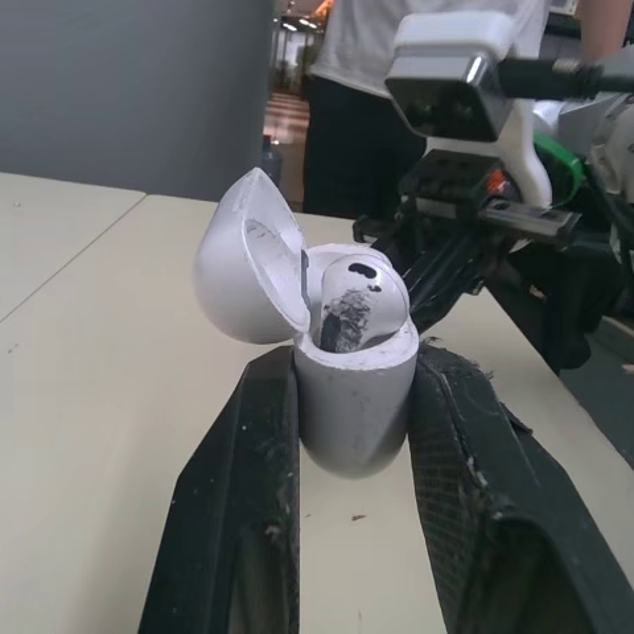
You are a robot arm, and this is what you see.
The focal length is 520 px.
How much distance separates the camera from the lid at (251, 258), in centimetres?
About 8.0 cm from the camera.
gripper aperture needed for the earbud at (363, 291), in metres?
Somewhere near 0.014 m.
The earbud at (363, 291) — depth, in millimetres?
Somewhere near 84 mm.
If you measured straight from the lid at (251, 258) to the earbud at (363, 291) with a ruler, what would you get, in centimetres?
roughly 1.9 cm
